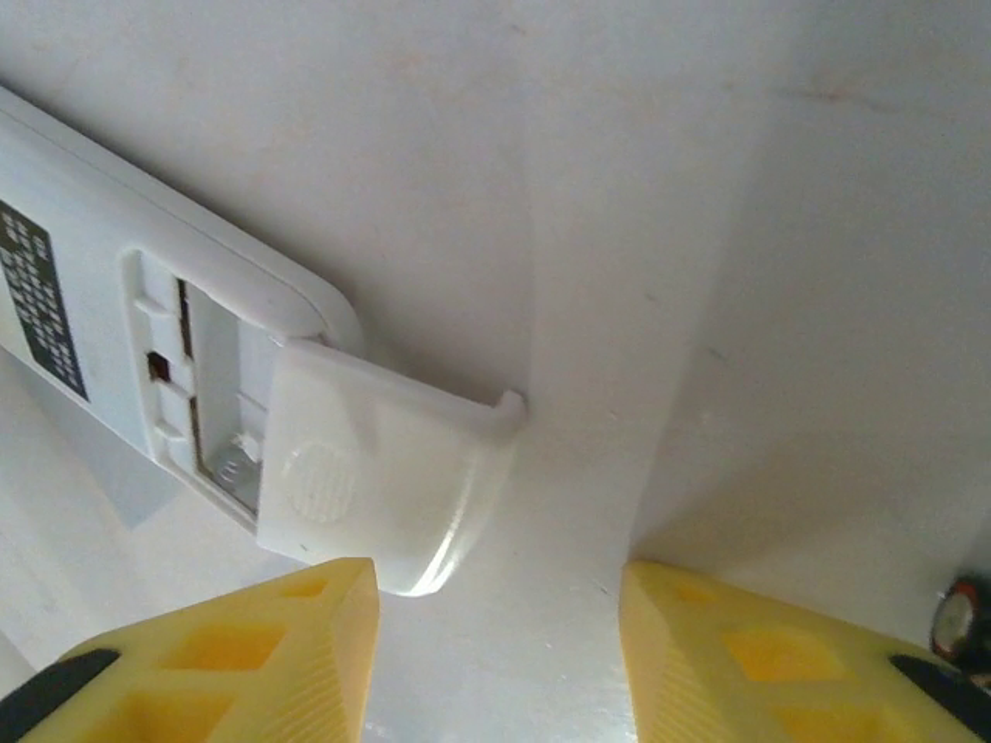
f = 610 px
- Suppose I rotate this shot 90° clockwise to make it portrait. Will the dark printed label @ (31, 294) sit lower or higher in the frame than the small dark cylindrical battery @ (963, 619)?
= higher
- From the camera's view, to sweep the remote control @ (109, 294) away from the gripper, do you sweep to the left?
= yes
- Sweeping the dark printed label @ (31, 294) farther from the small dark cylindrical battery @ (963, 619): fingers go on which side of the dark printed label @ (31, 294), left or right, in the camera view?
= right
